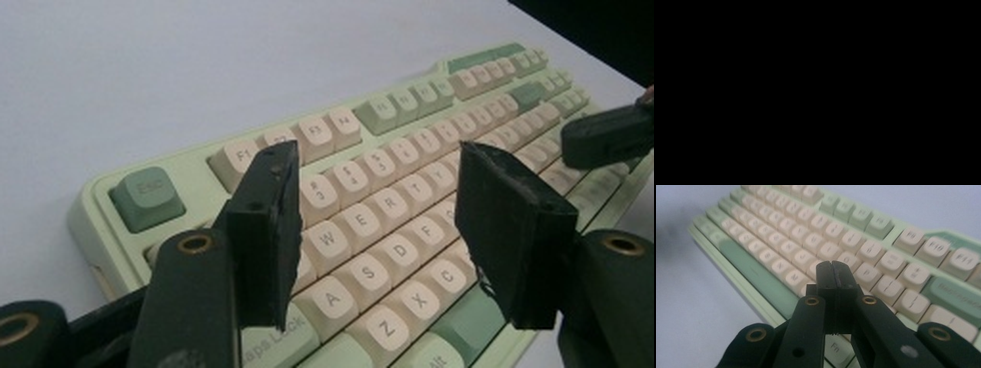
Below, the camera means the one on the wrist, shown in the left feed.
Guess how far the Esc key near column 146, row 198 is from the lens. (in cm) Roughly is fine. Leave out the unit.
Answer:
14
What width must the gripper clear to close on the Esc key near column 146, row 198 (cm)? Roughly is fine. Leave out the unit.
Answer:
2
